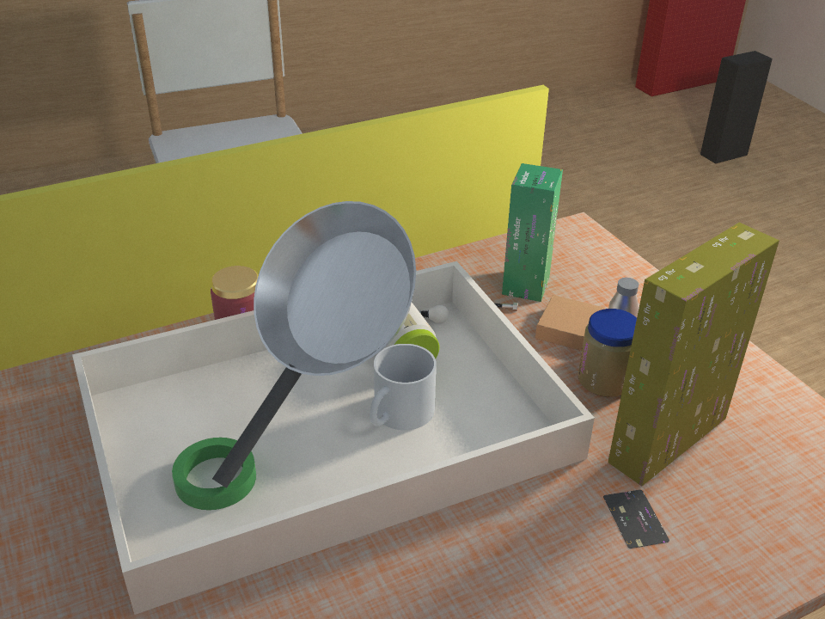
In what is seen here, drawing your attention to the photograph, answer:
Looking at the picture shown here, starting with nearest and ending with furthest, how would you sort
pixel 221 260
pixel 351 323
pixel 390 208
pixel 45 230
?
1. pixel 351 323
2. pixel 45 230
3. pixel 221 260
4. pixel 390 208

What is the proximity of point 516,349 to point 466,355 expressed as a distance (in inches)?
3.95

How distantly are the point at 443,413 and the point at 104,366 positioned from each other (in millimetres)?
485

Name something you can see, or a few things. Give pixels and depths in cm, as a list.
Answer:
- box (689, 349): 106.3 cm
- pan (327, 302): 121.0 cm

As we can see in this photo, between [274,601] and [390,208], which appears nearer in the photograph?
[274,601]

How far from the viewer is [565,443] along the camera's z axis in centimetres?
116.9

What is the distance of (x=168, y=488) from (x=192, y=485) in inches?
1.85

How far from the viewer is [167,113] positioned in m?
3.532

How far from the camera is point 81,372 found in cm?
122.4

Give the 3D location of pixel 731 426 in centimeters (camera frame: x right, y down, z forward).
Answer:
(44.8, 16.5, 126.1)

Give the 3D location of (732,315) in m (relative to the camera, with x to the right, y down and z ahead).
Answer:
(0.394, 0.008, 1.107)

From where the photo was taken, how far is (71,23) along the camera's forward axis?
3219 millimetres

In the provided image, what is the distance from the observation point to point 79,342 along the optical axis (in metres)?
1.574

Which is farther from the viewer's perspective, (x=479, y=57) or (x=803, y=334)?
(x=479, y=57)

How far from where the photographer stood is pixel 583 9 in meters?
3.958

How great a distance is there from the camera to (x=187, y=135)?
8.789 ft

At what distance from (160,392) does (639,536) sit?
0.692 metres

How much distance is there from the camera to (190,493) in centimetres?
111.5
